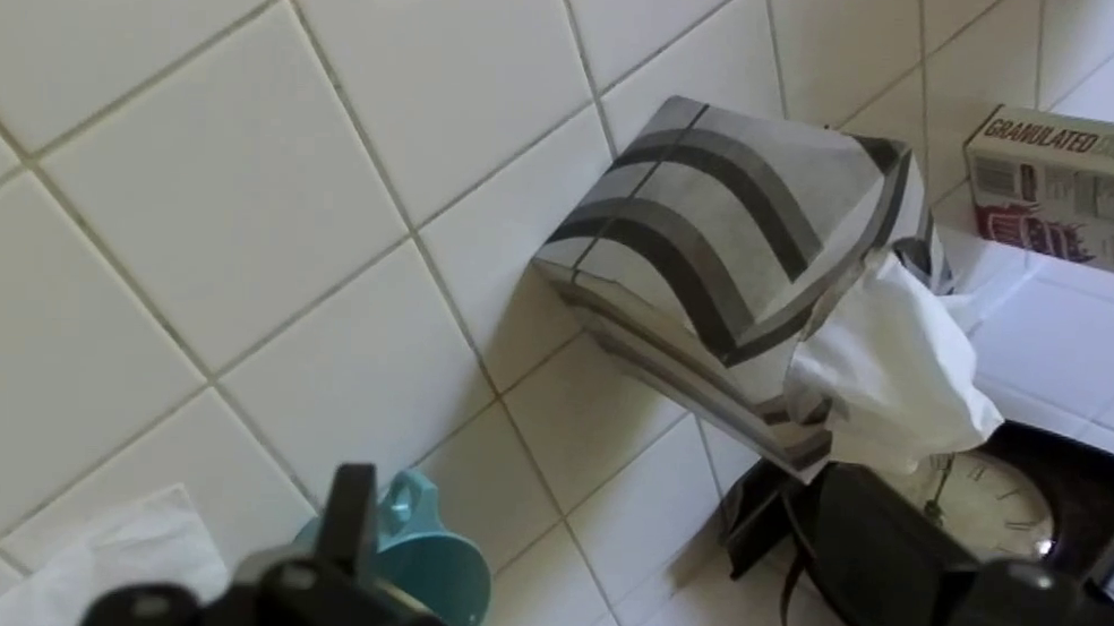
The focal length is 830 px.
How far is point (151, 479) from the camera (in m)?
0.36
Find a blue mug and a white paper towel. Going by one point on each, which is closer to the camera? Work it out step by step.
Blue mug: at (428, 562), depth ~ 40.6 cm
White paper towel: at (887, 356), depth ~ 35.2 cm
Depths: 35.2 < 40.6
Closer to the camera: white paper towel
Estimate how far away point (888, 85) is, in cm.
49.5
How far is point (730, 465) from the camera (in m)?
0.58
